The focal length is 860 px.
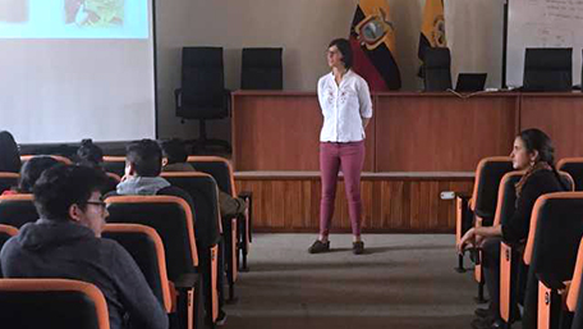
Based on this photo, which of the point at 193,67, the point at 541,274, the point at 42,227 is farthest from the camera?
the point at 193,67

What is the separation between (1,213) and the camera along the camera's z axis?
147 inches

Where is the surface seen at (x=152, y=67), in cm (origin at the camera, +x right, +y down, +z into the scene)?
(-134, -94, 843)

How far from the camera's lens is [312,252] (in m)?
6.41

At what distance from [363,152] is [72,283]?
4678mm

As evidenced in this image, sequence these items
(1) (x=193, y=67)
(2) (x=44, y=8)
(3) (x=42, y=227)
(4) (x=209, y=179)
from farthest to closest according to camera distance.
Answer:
1. (1) (x=193, y=67)
2. (2) (x=44, y=8)
3. (4) (x=209, y=179)
4. (3) (x=42, y=227)

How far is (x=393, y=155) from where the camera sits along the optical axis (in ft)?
24.0

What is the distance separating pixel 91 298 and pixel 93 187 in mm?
652

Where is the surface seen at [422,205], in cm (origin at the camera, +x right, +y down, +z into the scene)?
(110, 34, 715)

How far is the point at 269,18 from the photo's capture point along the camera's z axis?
423 inches

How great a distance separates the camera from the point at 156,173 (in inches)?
169

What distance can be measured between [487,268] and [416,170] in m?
2.65

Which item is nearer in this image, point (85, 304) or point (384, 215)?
point (85, 304)

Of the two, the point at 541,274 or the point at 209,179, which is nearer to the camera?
the point at 541,274

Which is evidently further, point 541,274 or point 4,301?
point 541,274

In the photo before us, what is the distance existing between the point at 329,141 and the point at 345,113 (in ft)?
0.87

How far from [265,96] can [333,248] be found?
1537mm

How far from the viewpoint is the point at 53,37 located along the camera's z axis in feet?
26.2

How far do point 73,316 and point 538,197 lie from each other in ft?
7.56

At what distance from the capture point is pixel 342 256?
631 centimetres

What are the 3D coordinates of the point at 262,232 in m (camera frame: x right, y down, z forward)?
(-0.24, 0.57, 7.24)

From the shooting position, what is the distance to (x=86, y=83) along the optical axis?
324 inches

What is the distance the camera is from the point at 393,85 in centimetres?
1006
